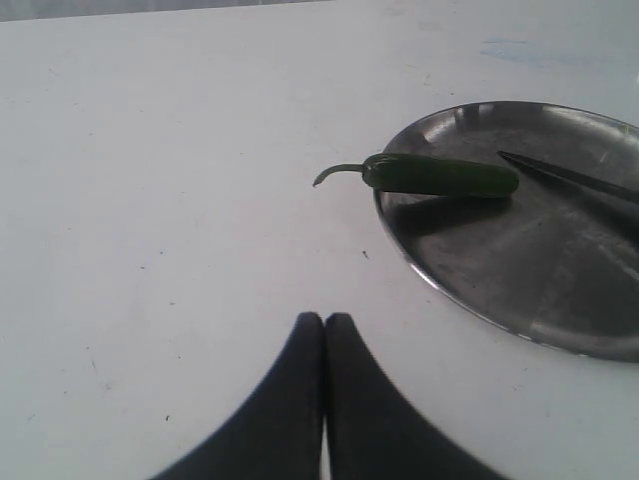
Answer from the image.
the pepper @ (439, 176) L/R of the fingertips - right
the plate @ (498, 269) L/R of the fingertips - right
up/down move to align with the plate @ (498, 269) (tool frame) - 6.0 centimetres down
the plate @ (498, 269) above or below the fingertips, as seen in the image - above
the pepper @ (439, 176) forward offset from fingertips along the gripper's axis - 21.1 centimetres
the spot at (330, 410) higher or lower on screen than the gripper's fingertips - lower
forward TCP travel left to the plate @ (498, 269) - 16.3 centimetres
